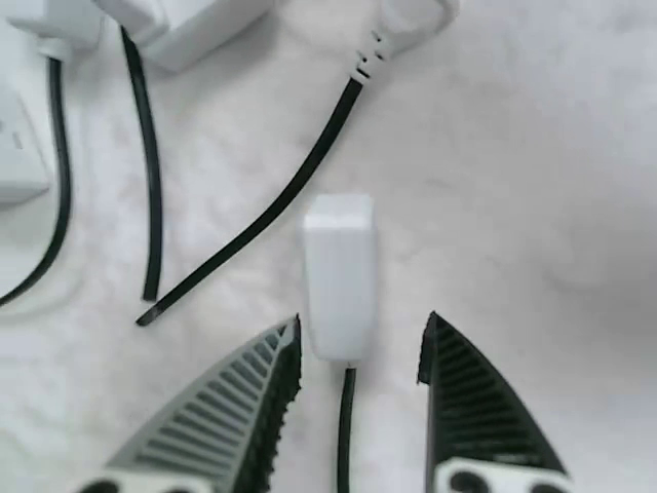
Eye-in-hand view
Measure the straight-line distance from the white corded block @ (339, 271) to the point at (191, 151). (in cm) Just the number.
Answer:
8.0
Check which of the white corded block @ (339, 271) and the point at (142, 75) is farther from the camera.
Answer:
point at (142, 75)
Of the point at (7, 213) and the point at (380, 318), which lies nearer to the camera?
Answer:
point at (380, 318)
How far is the point at (191, 151) from where the picture was taken in cm? Just the number.
Answer:
18.1
